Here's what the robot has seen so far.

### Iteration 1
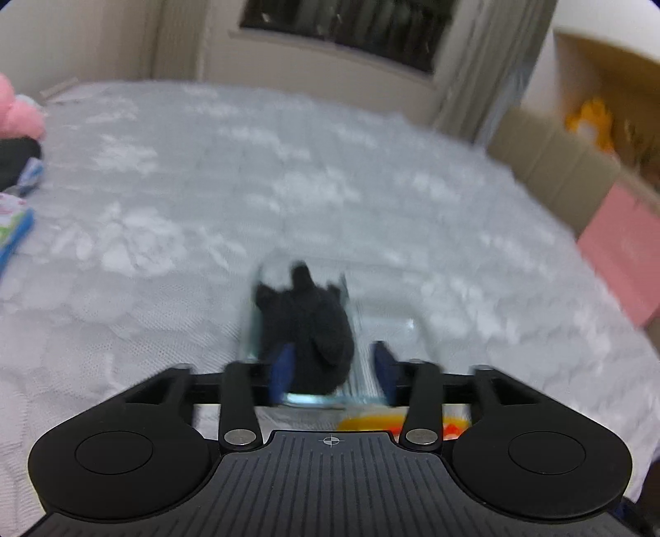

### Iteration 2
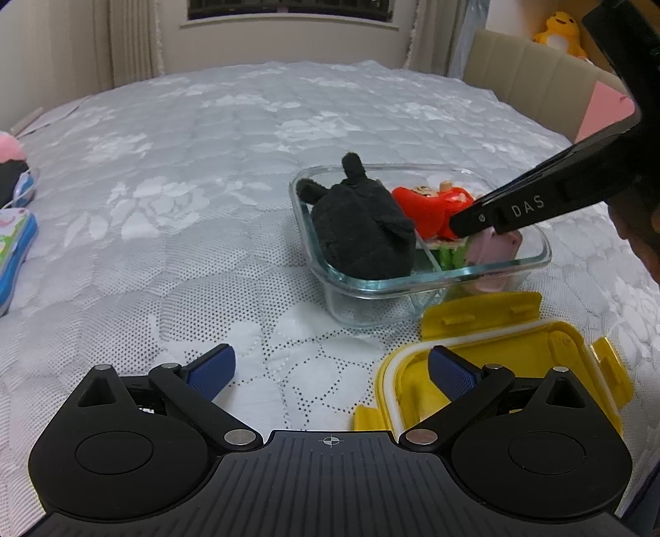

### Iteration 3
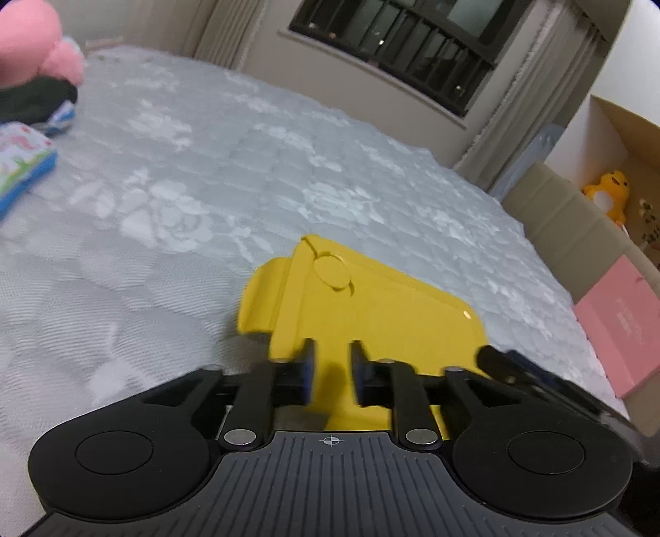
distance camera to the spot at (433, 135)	195 centimetres
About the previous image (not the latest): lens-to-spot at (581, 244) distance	31 centimetres
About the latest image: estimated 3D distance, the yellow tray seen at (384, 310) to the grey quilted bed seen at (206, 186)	26 centimetres
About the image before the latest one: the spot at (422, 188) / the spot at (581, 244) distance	26 centimetres
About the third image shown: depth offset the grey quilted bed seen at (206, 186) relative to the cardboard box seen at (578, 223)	-58 centimetres
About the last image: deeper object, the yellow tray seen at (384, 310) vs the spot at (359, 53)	the spot at (359, 53)
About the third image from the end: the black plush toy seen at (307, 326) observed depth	20 centimetres
